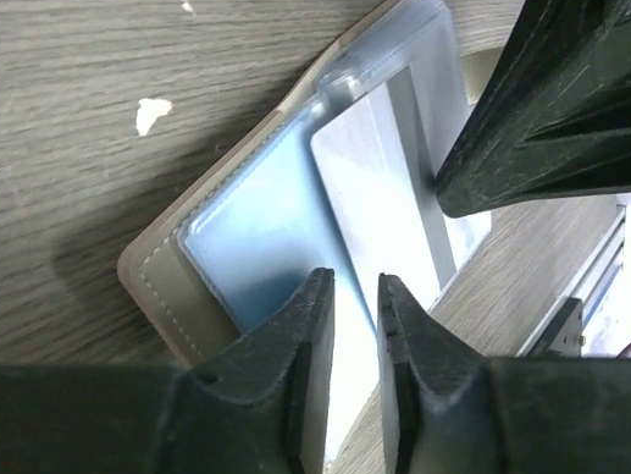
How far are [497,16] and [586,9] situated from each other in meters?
0.146

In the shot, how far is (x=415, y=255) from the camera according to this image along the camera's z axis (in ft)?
0.590

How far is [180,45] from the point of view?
0.125 metres

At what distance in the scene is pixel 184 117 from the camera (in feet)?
0.422

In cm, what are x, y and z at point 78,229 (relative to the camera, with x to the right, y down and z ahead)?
(-4.9, -0.2, 11.4)

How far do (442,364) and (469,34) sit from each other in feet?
0.641

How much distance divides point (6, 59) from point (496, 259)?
0.251 meters

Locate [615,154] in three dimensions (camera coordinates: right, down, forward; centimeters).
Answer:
(9.3, -2.5, 15.3)

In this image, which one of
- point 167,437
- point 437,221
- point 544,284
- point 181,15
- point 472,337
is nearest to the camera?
point 167,437

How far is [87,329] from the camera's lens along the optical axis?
0.118 m

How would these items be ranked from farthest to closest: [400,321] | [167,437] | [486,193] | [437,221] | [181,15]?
[437,221] → [486,193] → [181,15] → [400,321] → [167,437]

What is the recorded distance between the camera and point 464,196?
167mm

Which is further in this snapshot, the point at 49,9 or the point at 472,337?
the point at 472,337

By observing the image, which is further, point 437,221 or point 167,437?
point 437,221

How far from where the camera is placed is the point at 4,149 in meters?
0.101

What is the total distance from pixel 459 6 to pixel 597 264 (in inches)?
14.10

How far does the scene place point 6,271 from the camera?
105mm

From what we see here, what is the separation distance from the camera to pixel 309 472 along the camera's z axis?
0.082m

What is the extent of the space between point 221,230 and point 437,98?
96 millimetres

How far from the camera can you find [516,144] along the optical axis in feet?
0.497

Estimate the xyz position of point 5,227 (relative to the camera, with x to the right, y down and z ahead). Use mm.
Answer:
(-58, -2, 104)

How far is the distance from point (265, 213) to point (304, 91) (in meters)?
0.047

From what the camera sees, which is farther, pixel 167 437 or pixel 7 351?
pixel 7 351
